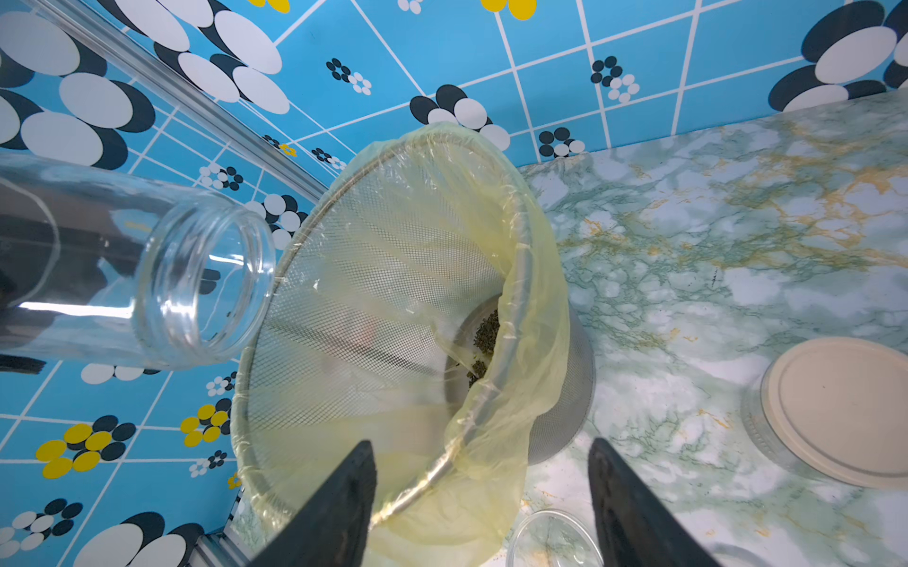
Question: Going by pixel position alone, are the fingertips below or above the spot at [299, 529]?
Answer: above

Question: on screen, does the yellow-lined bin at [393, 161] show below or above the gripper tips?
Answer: above

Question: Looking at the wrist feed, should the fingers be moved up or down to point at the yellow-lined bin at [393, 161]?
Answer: up

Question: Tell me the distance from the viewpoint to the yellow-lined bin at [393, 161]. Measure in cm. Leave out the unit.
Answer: 28.5

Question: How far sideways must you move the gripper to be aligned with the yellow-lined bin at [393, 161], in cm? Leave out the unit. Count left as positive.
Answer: +7.3

